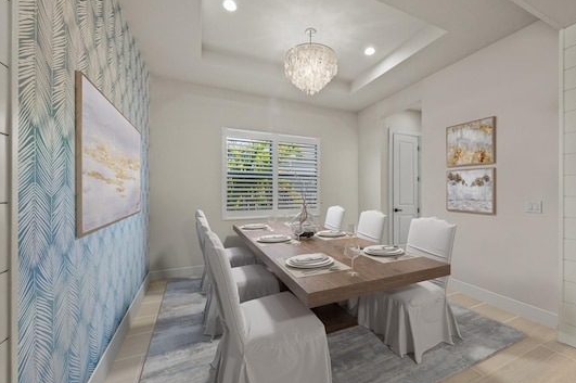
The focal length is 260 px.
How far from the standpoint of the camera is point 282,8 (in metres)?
2.43

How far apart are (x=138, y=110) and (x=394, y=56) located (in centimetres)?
299

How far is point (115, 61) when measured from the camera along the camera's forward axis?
2112 millimetres

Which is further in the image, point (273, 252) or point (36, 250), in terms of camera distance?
point (273, 252)

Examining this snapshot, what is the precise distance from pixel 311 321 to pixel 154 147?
3.21 meters

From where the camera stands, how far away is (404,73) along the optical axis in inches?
128

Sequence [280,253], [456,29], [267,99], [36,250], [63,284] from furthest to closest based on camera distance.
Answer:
[267,99]
[456,29]
[280,253]
[63,284]
[36,250]

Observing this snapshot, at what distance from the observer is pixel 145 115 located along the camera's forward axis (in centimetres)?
334

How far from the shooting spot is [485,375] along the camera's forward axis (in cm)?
159

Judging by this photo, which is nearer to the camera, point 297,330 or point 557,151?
point 297,330

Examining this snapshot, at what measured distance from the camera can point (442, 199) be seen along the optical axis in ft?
10.2

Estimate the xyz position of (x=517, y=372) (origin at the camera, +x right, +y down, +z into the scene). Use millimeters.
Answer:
(1520, 1193, 1603)

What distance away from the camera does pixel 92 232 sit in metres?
1.62

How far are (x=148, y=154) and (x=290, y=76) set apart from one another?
83.3 inches

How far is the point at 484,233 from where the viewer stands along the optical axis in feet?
8.72

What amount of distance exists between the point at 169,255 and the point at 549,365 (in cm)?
401

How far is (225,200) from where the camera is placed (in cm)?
401

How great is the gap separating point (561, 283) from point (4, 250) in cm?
322

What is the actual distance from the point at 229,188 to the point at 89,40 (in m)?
2.59

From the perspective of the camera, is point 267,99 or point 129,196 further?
point 267,99

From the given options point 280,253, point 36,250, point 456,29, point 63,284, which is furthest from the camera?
point 456,29

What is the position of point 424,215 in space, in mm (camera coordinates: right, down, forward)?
(1833, 319, 3335)

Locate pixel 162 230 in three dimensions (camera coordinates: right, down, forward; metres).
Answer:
(-1.71, 0.54, 3.73)
